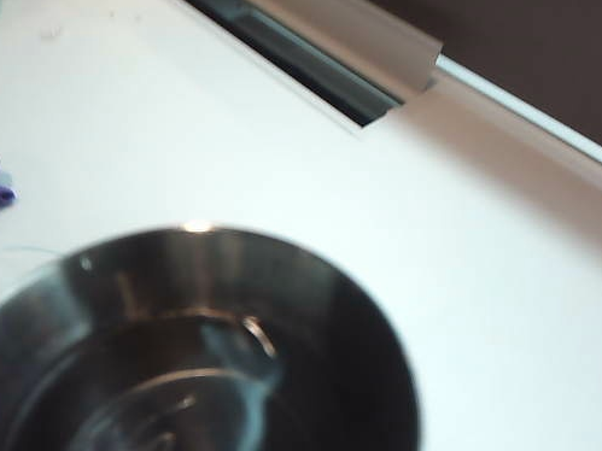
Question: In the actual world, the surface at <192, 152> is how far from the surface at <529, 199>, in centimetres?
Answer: roughly 29.1 centimetres

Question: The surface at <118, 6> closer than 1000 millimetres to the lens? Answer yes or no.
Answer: yes

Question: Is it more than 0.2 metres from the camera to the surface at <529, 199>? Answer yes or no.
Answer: yes

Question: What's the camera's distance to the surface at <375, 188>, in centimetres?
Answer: 46.8 centimetres or so.

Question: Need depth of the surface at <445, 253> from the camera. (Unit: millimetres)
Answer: I'd estimate 428 millimetres.

